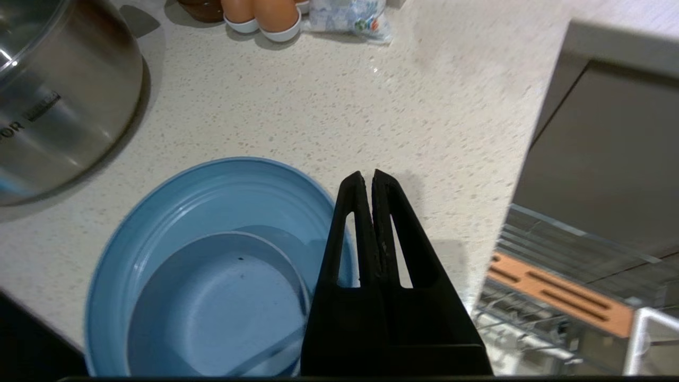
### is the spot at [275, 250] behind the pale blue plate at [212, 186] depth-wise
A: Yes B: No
B

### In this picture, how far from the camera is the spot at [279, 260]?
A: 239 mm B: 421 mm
A

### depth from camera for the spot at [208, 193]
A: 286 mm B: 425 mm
A

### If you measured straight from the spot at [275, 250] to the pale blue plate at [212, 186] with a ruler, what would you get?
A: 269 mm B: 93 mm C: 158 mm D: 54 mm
B

